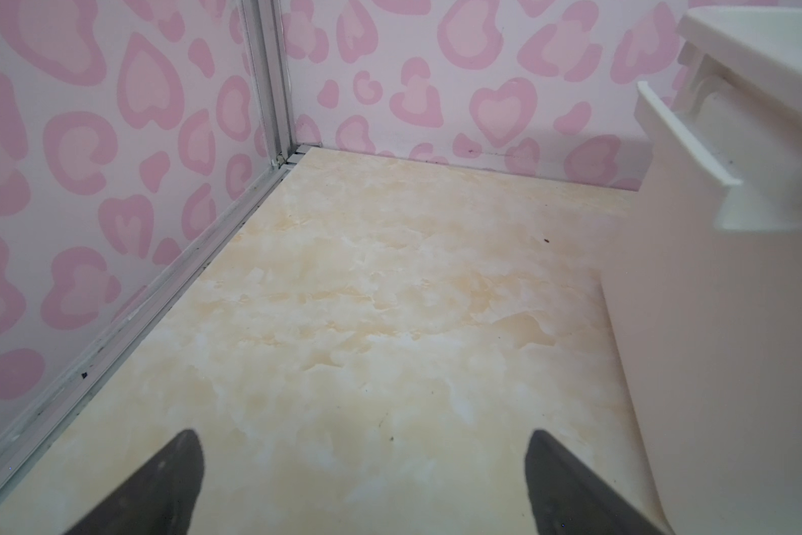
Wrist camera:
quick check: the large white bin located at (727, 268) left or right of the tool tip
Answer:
Hmm, right.
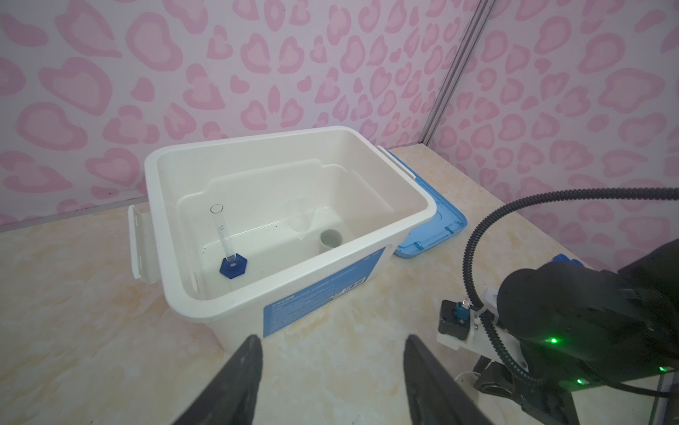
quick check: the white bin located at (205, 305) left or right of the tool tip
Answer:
Hmm, left.
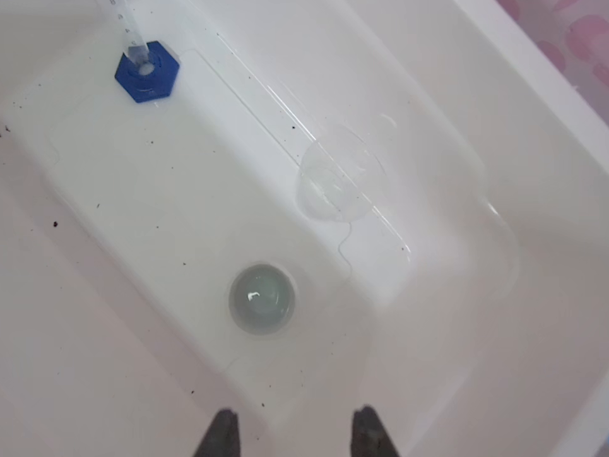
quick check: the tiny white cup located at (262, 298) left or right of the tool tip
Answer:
Hmm, left.
